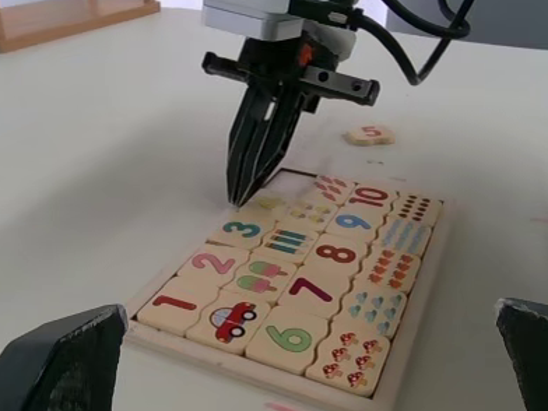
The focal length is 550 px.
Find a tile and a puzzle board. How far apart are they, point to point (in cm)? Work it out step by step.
Tile: pixel (287, 337), depth ≈ 24.1 cm
Puzzle board: pixel (299, 298), depth ≈ 26.4 cm
Offset in the image plane ≈ 1.7 cm
Depth offset = 26.4 − 24.1 = 2.3 cm
Straight-line distance = √(offset in the image plane² + depth offset²) = √(1.7² + 2.3²) = 2.9 cm
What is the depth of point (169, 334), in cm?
24.1
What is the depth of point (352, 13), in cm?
27.4
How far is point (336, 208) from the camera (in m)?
0.340
